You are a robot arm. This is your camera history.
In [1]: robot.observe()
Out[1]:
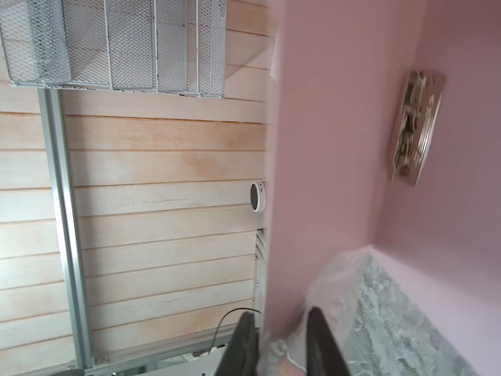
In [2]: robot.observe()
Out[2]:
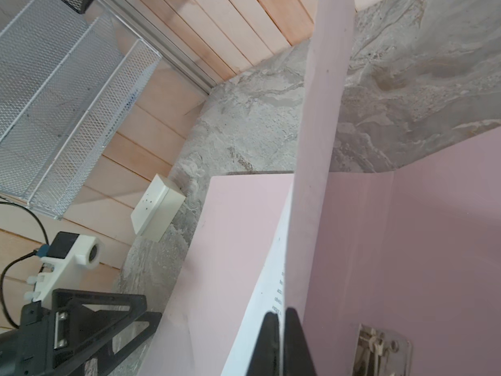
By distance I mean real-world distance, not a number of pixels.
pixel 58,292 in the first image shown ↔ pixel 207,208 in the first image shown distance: 14 in
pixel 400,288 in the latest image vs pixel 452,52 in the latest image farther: Pixel 452,52 in the latest image
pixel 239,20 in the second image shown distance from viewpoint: 19 in
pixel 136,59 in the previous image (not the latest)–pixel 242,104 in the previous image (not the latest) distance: 9 in
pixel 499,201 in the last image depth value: 6 in
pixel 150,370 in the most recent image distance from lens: 13 in
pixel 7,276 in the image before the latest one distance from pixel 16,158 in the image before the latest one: 10 in
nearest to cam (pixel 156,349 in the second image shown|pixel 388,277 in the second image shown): Pixel 388,277 in the second image shown
